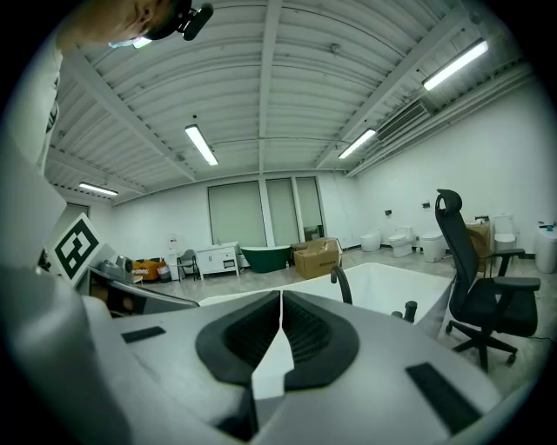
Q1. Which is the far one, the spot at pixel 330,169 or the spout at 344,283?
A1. spot at pixel 330,169

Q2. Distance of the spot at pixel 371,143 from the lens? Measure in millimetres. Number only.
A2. 2841

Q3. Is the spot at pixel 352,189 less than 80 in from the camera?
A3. No

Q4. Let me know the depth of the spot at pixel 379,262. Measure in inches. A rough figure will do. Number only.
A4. 96

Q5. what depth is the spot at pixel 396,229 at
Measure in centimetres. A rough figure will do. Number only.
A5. 289

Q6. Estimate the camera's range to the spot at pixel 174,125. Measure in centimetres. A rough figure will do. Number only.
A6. 155

